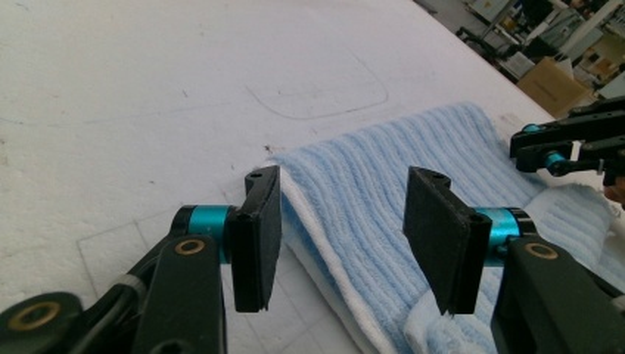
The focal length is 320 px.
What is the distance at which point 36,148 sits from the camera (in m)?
0.128

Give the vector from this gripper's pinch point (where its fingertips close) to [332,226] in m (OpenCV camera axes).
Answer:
(0.000, 0.017, 0.047)

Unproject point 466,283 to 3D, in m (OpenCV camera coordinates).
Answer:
(0.036, 0.025, 0.074)

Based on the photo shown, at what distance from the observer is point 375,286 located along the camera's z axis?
15.0 centimetres

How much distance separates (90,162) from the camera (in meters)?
0.134

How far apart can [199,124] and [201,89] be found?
0.031 metres

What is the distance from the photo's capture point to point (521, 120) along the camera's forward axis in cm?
41.8

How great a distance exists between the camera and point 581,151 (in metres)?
0.260

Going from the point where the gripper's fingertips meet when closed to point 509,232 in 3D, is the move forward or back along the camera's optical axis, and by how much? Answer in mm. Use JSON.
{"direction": "back", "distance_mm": 37}

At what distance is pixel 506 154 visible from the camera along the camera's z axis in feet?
0.981

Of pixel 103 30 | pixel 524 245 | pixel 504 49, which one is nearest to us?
pixel 524 245

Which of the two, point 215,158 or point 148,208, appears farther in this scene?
point 215,158

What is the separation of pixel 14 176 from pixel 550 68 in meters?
3.214

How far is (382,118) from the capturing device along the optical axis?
264mm

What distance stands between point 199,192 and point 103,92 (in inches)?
2.92

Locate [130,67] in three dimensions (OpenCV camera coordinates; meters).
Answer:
(-0.103, -0.062, 0.179)

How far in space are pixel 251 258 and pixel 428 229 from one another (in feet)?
0.162

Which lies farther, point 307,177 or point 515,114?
point 515,114

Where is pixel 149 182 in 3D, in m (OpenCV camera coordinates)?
(-0.071, 0.002, 0.140)

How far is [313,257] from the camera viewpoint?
0.494 feet

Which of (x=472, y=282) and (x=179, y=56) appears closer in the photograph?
(x=472, y=282)

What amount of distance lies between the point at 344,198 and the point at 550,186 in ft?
0.781

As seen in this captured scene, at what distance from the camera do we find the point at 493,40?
10.670 ft

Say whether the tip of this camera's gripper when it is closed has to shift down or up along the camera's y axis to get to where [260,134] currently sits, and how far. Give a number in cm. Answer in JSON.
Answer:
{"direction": "up", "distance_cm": 3.2}

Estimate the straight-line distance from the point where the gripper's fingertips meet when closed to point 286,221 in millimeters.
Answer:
49

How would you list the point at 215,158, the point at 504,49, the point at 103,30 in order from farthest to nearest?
the point at 504,49 → the point at 103,30 → the point at 215,158

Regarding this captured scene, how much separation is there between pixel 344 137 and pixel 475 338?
129mm
